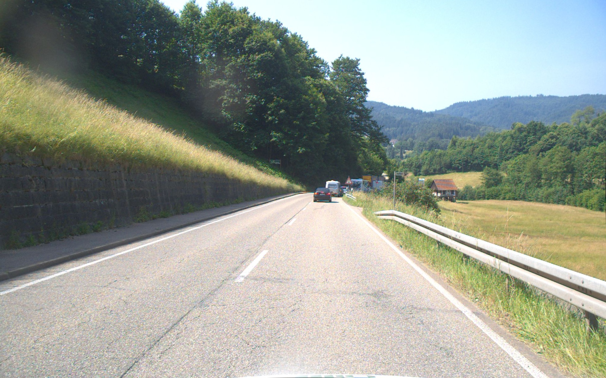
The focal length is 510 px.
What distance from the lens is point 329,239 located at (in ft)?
48.9

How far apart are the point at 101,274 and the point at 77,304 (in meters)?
2.51

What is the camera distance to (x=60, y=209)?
42.8 feet

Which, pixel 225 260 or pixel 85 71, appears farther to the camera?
pixel 85 71

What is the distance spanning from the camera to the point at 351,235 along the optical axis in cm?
1607

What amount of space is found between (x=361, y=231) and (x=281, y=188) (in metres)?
55.8

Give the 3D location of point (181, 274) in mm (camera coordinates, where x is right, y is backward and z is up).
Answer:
(-2197, -8846, -1472)

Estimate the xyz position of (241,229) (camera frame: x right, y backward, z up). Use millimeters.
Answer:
(-2349, -18040, -1483)

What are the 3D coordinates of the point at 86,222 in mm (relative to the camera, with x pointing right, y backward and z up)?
(-6242, -14348, -974)

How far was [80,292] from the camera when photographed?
24.1 ft

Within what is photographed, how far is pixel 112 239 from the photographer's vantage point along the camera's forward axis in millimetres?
13425

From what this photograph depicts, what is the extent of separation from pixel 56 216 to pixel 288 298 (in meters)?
8.39

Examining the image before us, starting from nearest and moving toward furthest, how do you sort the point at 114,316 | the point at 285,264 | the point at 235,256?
the point at 114,316 < the point at 285,264 < the point at 235,256

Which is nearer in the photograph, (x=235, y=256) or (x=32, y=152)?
(x=235, y=256)

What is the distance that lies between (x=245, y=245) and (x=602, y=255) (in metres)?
57.0

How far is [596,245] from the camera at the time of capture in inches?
2523

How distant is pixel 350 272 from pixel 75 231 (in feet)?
26.2

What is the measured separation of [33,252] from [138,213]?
7.55m

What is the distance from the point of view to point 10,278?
8215 mm

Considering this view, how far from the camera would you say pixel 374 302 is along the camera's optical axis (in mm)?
6890

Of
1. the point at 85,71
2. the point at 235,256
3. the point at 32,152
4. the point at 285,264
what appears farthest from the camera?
the point at 85,71

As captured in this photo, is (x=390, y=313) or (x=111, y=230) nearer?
(x=390, y=313)

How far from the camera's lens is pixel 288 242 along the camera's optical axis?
46.6 ft
